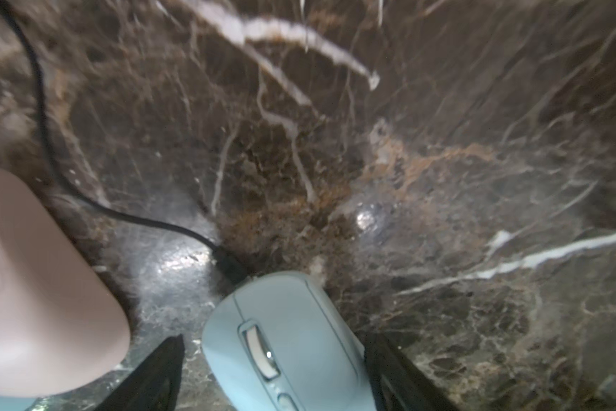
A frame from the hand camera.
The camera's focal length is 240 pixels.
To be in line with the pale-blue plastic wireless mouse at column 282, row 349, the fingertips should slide 0.002 m right.
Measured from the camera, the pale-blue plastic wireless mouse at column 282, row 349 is 0.089 m away.
